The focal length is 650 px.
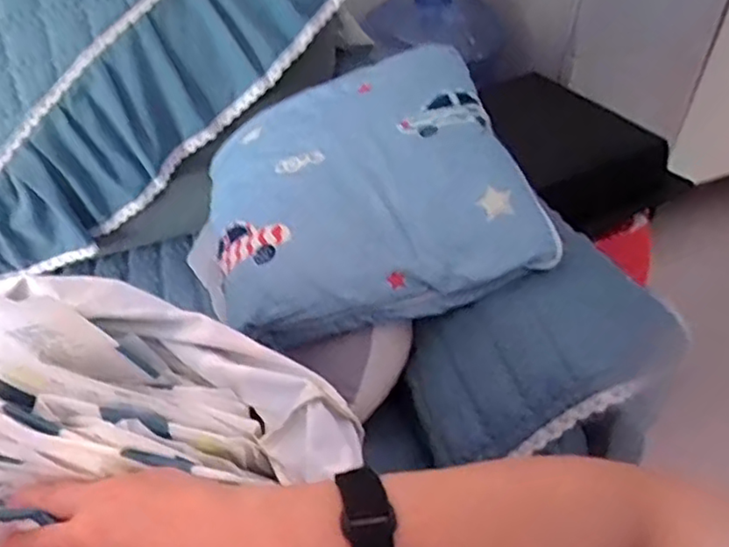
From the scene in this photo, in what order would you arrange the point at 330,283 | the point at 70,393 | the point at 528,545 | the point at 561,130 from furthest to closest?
the point at 561,130, the point at 330,283, the point at 70,393, the point at 528,545

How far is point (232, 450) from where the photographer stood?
0.458 meters

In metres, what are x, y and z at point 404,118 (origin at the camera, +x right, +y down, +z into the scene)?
(0.043, -0.168, 0.708)

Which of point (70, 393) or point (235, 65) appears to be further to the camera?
point (235, 65)

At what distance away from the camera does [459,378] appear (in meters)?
0.648

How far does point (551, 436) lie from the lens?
1.972 ft

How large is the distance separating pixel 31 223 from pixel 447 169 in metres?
0.540

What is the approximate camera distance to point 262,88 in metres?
0.807

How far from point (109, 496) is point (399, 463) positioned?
360mm

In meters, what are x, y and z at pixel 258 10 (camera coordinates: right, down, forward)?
(-0.133, -0.328, 0.802)

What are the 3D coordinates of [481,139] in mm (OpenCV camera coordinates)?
(120, -138, 675)

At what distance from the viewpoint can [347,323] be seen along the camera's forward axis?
645 mm

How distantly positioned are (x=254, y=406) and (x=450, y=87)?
17.45 inches

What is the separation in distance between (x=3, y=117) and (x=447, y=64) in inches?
20.78

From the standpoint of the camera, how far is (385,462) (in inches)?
25.47

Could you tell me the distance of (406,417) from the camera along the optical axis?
26.38 inches

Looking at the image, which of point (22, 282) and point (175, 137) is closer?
point (22, 282)

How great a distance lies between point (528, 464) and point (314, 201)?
370mm

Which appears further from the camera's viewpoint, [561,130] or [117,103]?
[561,130]

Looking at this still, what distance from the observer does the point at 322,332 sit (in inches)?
25.43

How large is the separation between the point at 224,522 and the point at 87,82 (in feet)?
2.047

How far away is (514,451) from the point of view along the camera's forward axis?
61.0 cm

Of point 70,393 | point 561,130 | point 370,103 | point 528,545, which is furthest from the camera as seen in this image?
point 561,130
